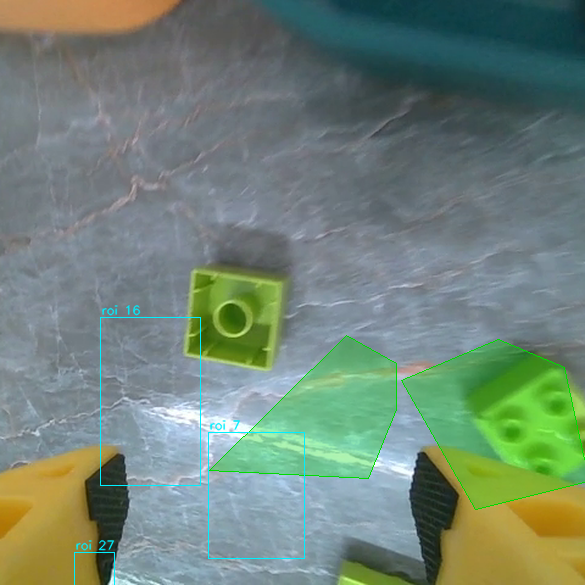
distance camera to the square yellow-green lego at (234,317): 0.171 metres
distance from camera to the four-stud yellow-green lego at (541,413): 0.152 metres
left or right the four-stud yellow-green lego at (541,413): right
